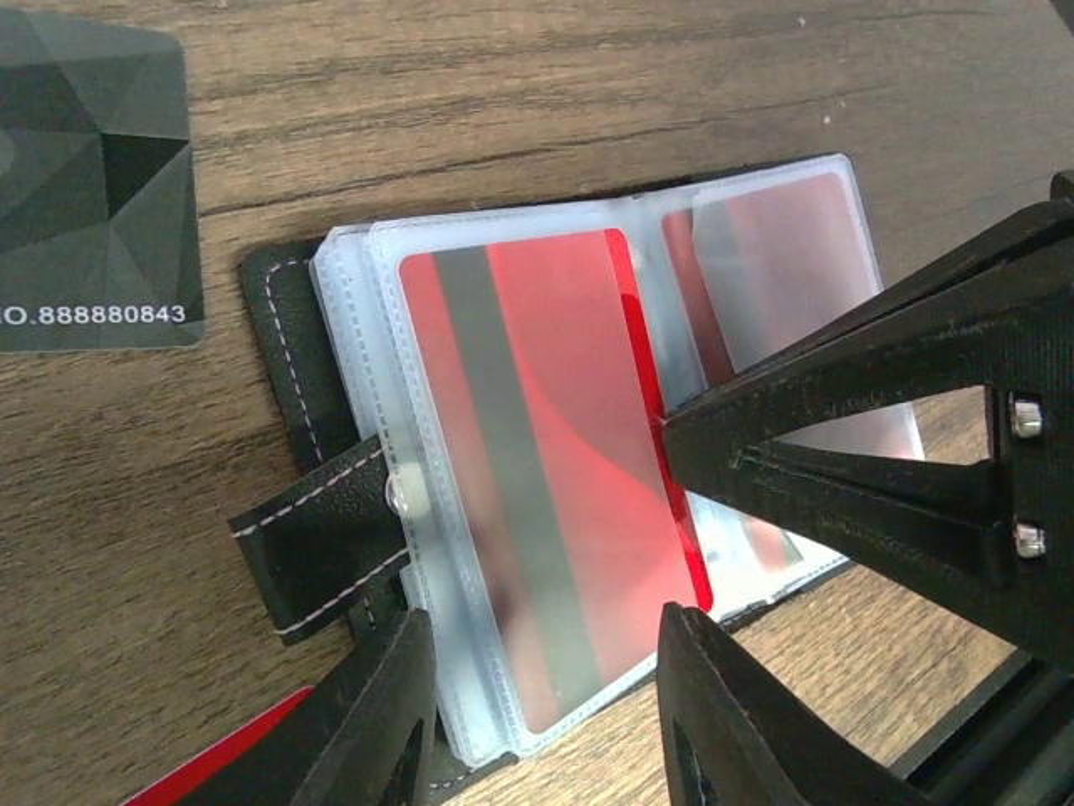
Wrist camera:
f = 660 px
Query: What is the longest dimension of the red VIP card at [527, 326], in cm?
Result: Around 8.4 cm long.
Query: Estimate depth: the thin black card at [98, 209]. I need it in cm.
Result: Estimated at 10.5 cm.
